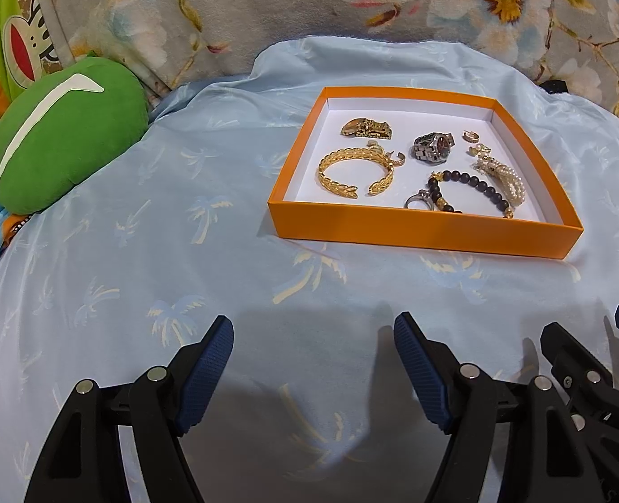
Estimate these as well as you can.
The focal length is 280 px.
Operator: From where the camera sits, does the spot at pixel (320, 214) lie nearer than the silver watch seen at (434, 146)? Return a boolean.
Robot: true
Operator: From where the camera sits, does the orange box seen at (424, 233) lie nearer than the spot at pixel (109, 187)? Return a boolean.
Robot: true
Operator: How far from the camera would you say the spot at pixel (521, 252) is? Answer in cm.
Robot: approximately 13.6 centimeters
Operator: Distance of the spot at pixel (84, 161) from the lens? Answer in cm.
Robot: approximately 29.9 centimeters
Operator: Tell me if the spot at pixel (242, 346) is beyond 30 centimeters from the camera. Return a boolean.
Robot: false
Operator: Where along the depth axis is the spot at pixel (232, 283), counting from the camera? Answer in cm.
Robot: approximately 15.8 centimeters
